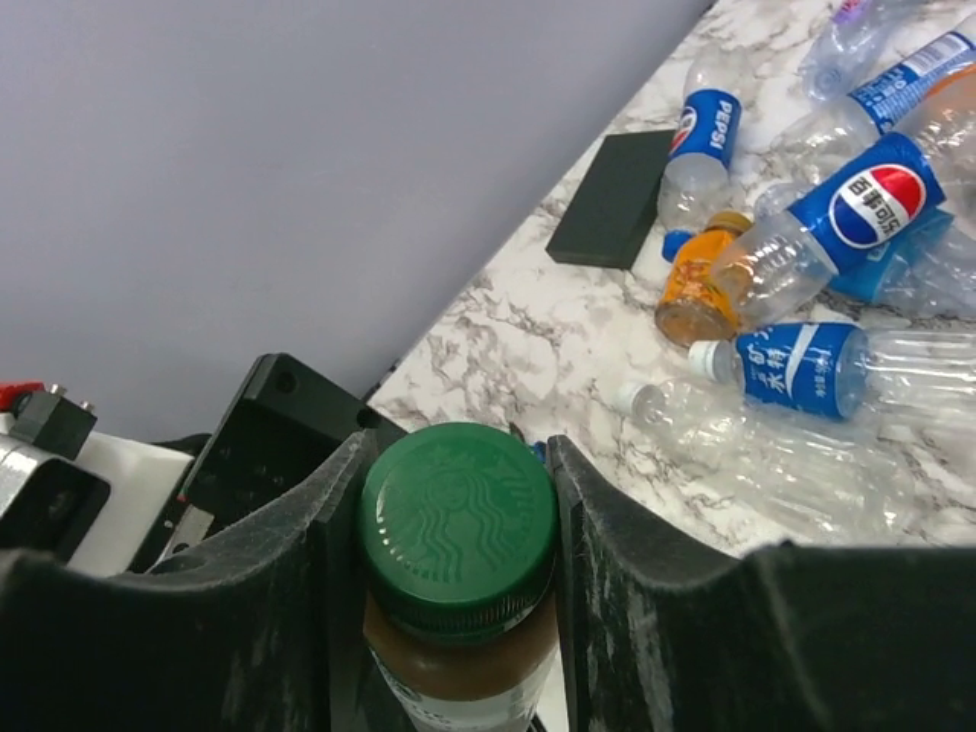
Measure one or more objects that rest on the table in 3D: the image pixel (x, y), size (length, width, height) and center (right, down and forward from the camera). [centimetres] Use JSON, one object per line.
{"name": "blue label water bottle", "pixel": [819, 369], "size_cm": [11.6, 5.3, 6.3], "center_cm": [20.2, 1.1, 42.1]}

